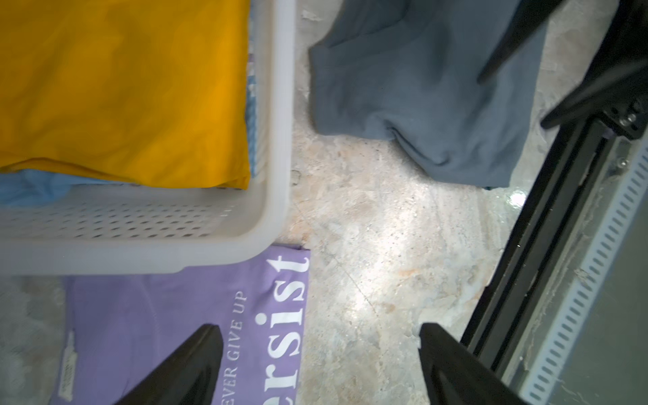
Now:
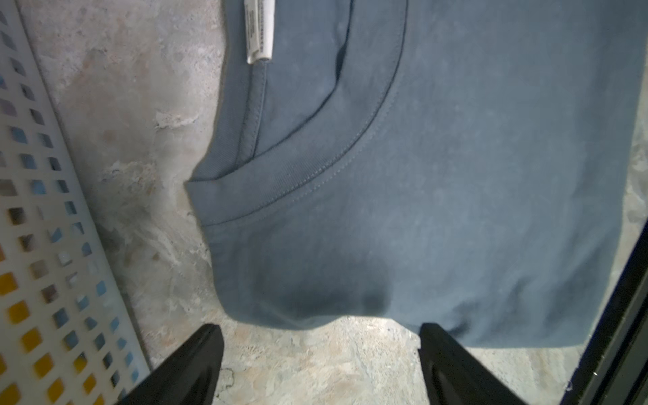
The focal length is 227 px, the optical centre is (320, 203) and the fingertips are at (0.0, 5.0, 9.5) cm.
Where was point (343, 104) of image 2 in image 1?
[404, 25]
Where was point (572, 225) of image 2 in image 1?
[505, 119]
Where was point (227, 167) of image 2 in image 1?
[337, 41]
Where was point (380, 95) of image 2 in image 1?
[422, 25]
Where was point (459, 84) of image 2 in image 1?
[458, 32]
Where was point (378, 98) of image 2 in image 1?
[420, 26]
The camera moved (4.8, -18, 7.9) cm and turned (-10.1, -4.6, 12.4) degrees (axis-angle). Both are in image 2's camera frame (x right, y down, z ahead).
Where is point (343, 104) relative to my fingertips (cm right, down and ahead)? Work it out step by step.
Same point in image 1: (404, 25)
Lens distortion: small, but non-square pixels can throw off triangulation
Depth ≈ 11.5 cm
Right of the camera ≈ 1.2 cm
Down from the camera ≈ -4.7 cm
Offset = (right, down, depth) - fingertips = (1.2, -4.7, 11.5) - (0.0, 5.0, 9.5) = (1.2, -9.7, 2.0) cm
Between the fingers? no
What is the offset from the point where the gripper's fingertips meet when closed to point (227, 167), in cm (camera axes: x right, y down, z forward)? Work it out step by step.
Same point in image 1: (337, 41)
Lens distortion: small, but non-square pixels can throw off triangulation
Depth ≈ 13.3 cm
Right of the camera = (x - centre x) · depth / focal length = (227 - 320) · 13.3 / 227 = -5.4 cm
Down from the camera = (y - centre y) · depth / focal length = (167 - 203) · 13.3 / 227 = -2.1 cm
Offset = (right, down, depth) - fingertips = (-5.4, -2.1, 13.3) - (0.0, 5.0, 9.5) = (-5.4, -7.1, 3.8) cm
Between the fingers? no
